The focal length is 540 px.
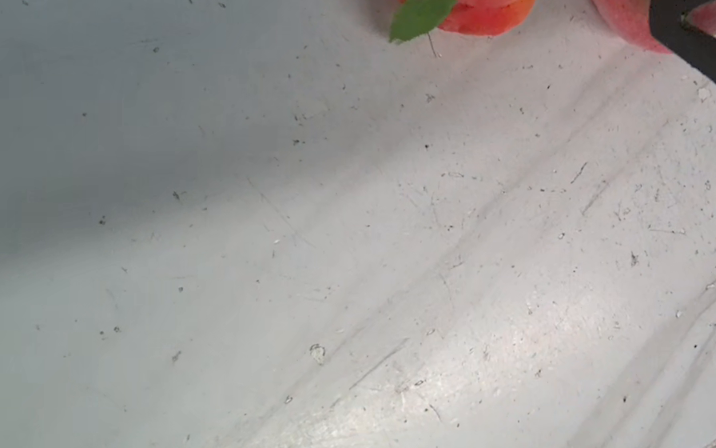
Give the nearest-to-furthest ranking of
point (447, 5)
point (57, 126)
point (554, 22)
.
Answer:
1. point (447, 5)
2. point (57, 126)
3. point (554, 22)

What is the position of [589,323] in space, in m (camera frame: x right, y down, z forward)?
(0.116, 0.047, 0.254)

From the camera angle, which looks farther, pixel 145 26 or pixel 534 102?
pixel 534 102

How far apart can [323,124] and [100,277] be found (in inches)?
3.65

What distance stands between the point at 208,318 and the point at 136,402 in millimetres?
36

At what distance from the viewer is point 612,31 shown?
0.796 feet

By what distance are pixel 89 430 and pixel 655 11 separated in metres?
0.253

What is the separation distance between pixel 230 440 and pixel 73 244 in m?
0.088

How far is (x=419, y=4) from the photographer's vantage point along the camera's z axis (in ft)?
0.637

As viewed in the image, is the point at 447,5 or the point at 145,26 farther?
the point at 145,26

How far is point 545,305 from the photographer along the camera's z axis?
249 millimetres

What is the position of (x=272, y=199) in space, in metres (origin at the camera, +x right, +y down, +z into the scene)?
(-0.031, -0.009, 0.228)

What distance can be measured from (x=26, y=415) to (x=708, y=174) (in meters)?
0.312

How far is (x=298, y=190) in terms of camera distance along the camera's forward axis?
22.9 cm

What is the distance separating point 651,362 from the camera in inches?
10.28

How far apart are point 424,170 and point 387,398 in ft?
0.308

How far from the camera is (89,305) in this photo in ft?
0.731

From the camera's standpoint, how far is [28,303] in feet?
0.724

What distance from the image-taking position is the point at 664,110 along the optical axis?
0.251 meters

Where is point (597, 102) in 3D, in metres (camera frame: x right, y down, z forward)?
(0.118, -0.056, 0.245)

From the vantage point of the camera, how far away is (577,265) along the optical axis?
0.821ft

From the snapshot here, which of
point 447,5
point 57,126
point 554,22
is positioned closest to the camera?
point 447,5

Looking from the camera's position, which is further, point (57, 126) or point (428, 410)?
point (428, 410)
